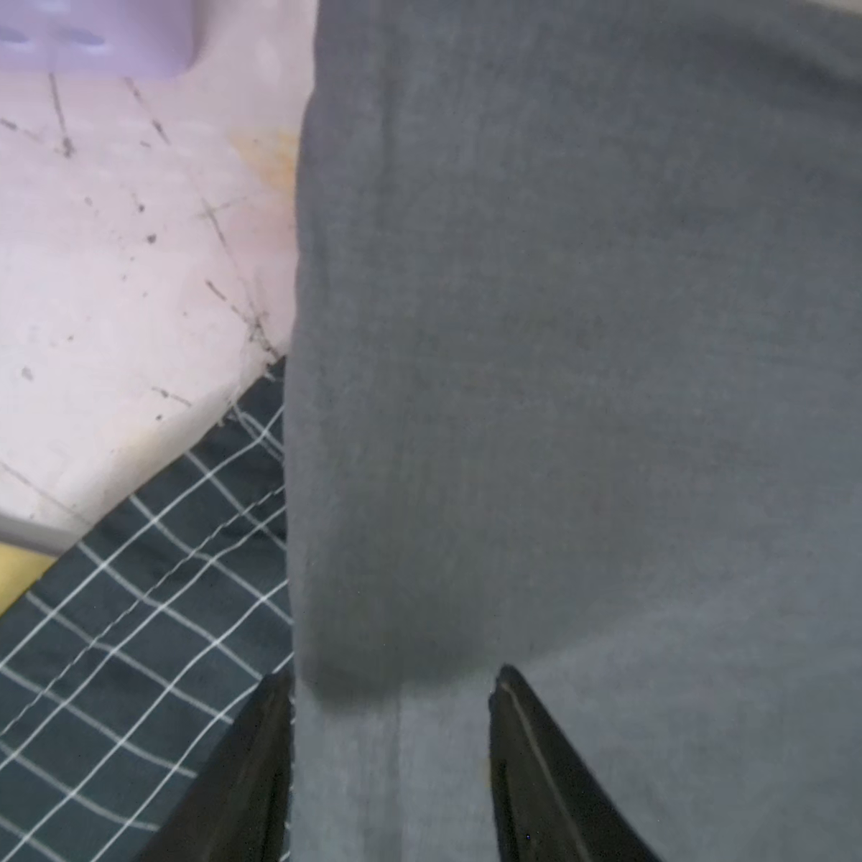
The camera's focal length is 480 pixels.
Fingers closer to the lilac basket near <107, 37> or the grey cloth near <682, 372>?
The grey cloth.
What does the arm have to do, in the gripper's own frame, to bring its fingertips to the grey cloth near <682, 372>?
Right 7.5 cm; up 4.3 cm; forward 5.5 cm.
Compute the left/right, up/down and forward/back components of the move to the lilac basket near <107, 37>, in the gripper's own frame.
Left 5.6 cm; up 10.9 cm; forward 5.4 cm.
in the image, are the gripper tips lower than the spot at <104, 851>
No.
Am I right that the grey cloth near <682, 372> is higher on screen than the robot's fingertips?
Yes.
